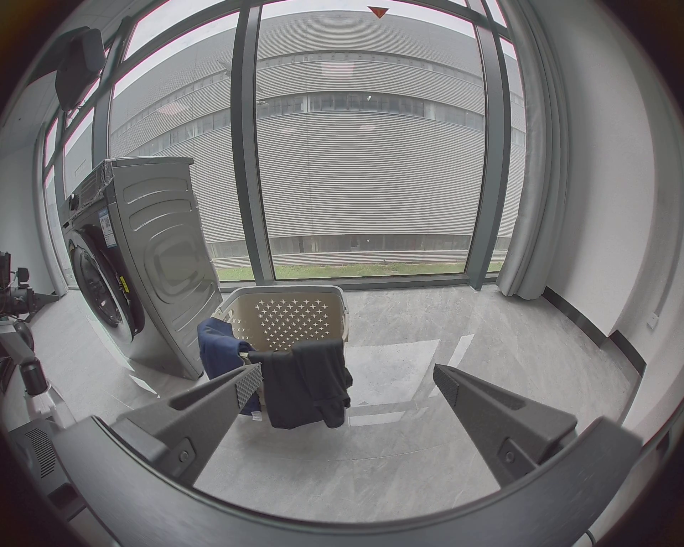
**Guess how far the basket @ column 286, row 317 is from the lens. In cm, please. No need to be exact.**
The basket @ column 286, row 317 sits about 63 cm away.

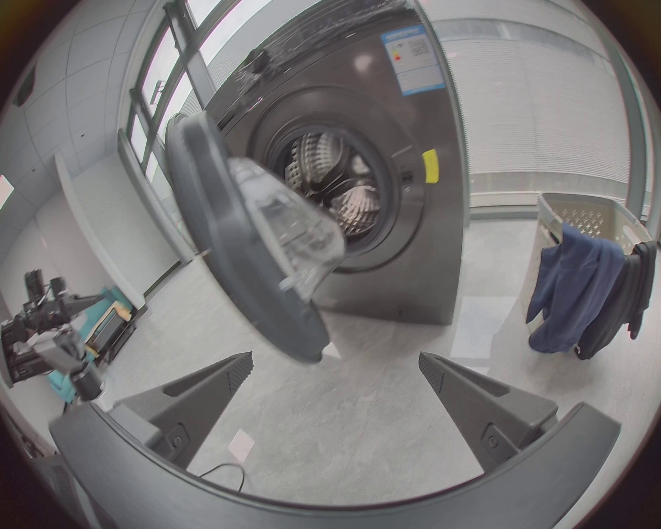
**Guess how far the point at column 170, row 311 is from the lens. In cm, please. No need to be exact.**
The point at column 170, row 311 sits about 139 cm away.

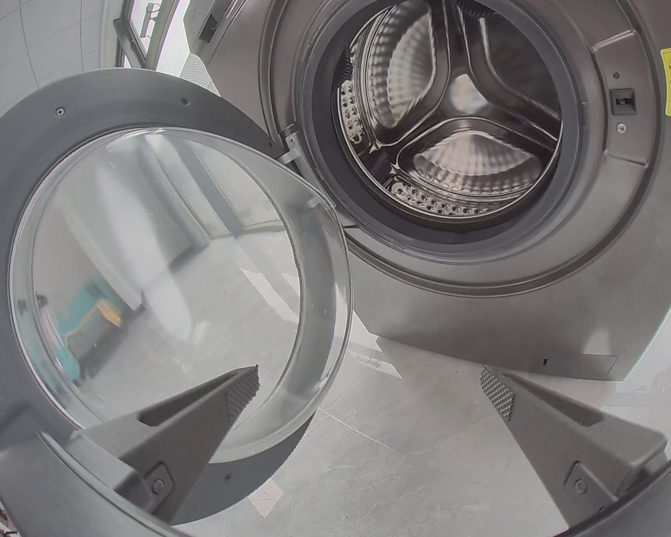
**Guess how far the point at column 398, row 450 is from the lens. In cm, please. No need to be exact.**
The point at column 398, row 450 sits about 39 cm away.

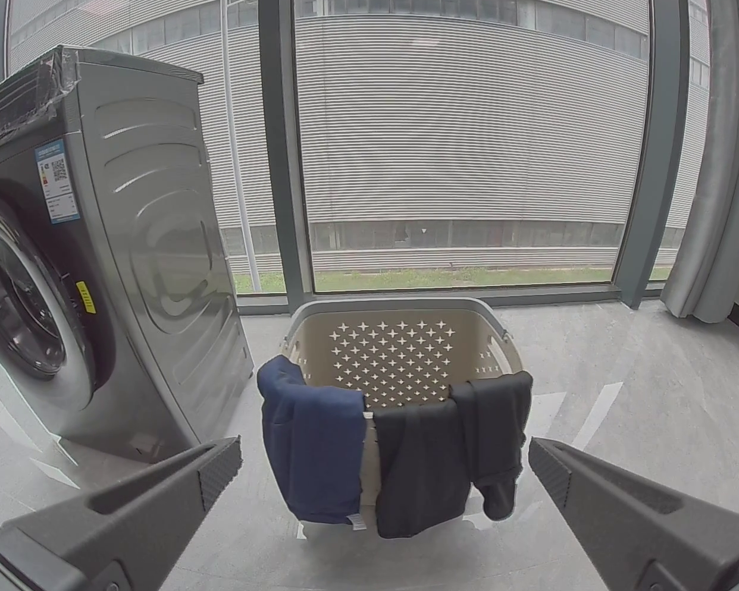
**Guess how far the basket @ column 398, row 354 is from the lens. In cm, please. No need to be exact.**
The basket @ column 398, row 354 sits about 66 cm away.

